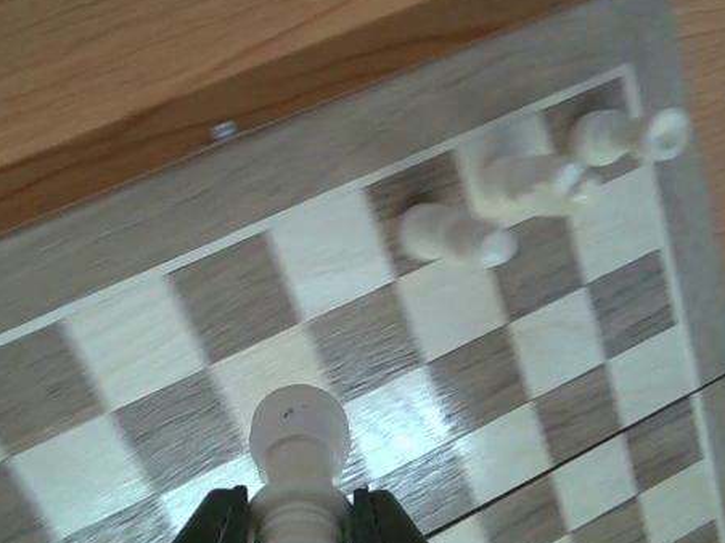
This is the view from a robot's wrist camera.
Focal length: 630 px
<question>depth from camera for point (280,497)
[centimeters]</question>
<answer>approximately 8.5 centimeters</answer>
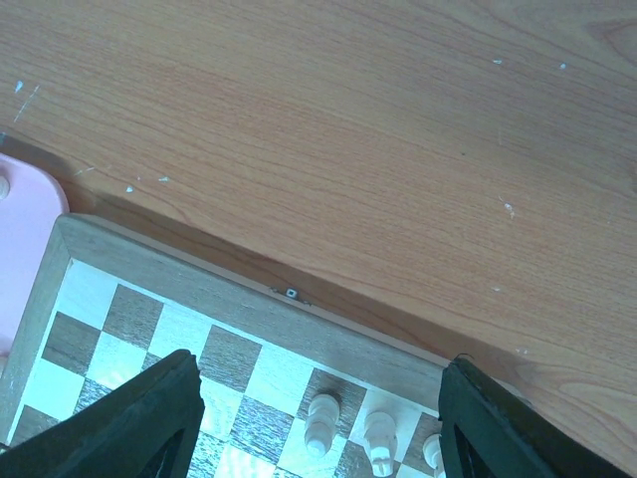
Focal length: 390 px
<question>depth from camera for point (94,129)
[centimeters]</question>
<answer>approximately 25.3 centimeters</answer>
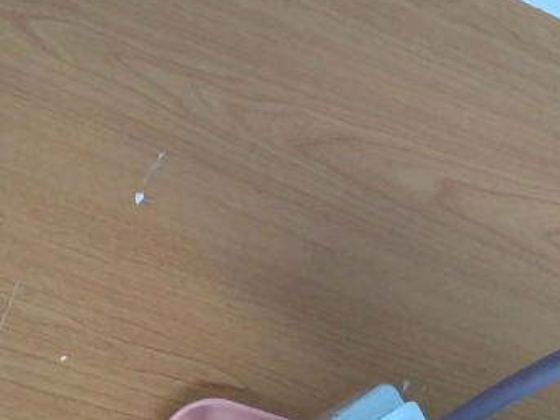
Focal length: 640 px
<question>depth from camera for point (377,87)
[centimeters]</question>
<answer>approximately 48.1 centimeters</answer>
